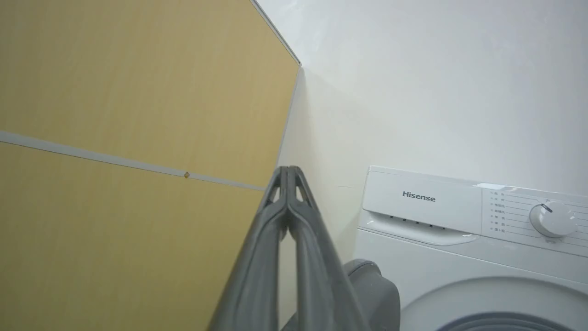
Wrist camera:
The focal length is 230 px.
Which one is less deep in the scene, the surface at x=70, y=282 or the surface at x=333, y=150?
The surface at x=70, y=282.
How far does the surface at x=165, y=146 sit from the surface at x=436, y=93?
992 mm.
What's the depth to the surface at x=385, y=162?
913 mm.
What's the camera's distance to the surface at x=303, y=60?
1146 mm.
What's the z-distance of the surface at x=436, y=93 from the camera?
881 mm.
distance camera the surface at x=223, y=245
911 mm.
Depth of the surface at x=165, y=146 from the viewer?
624 mm.
